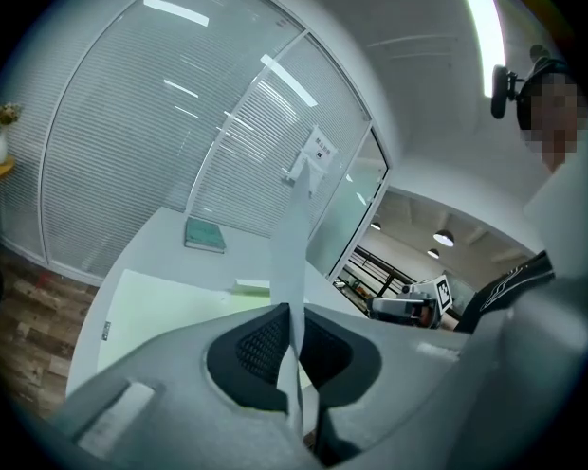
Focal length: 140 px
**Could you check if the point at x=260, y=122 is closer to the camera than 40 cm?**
nope

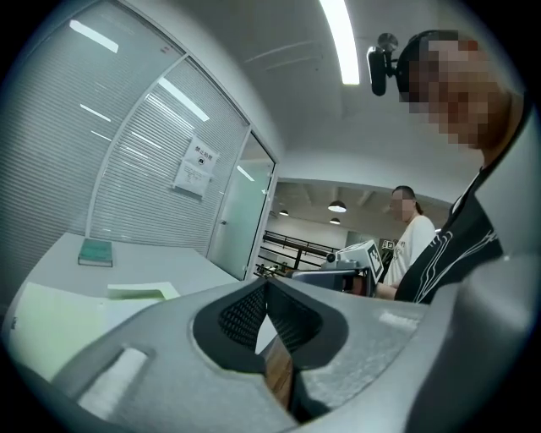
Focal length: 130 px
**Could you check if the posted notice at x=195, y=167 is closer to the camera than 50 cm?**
nope

